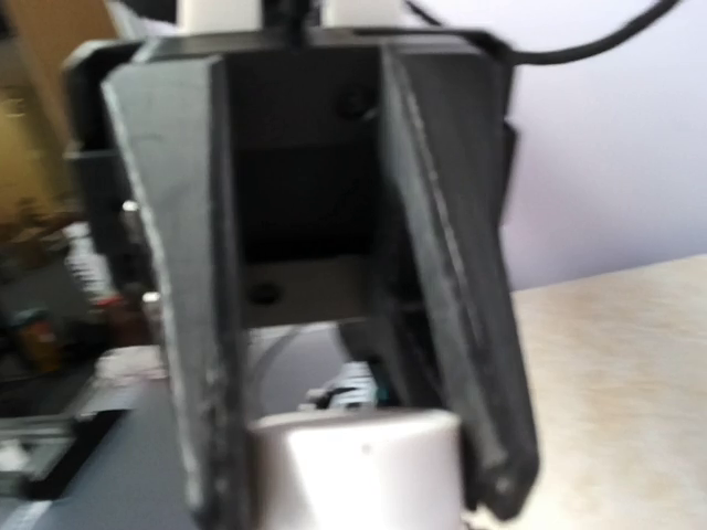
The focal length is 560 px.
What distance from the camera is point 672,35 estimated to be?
532mm

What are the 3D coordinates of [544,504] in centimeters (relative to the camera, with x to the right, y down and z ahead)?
(14.6, 17.8, 39.0)

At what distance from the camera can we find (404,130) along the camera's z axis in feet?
0.276

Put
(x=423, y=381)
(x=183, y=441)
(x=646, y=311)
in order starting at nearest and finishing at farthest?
(x=183, y=441) → (x=423, y=381) → (x=646, y=311)

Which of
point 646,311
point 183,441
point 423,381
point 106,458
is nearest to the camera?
point 183,441

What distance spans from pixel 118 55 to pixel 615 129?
0.608 m

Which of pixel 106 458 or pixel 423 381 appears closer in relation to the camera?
pixel 423 381

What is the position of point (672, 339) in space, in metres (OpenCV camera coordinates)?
(0.307, 0.070, 0.488)

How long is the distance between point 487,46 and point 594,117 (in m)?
0.545

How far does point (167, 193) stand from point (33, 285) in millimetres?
3766

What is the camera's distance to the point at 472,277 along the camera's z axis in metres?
0.069

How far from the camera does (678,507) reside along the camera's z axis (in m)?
0.340

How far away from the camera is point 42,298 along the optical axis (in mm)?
3183

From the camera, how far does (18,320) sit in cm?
283.1

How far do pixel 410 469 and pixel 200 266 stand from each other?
3.4 cm

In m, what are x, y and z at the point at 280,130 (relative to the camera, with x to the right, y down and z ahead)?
(-0.013, -0.026, 0.106)

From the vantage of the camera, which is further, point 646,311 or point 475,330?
point 646,311

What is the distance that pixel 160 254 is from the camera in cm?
6.8

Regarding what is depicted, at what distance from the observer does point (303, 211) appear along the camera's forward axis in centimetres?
12.2

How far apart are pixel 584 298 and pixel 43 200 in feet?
12.811

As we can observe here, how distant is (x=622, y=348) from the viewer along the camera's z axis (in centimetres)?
50.7

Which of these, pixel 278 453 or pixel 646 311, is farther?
pixel 646 311

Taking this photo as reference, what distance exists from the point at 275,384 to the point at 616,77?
53.0 cm
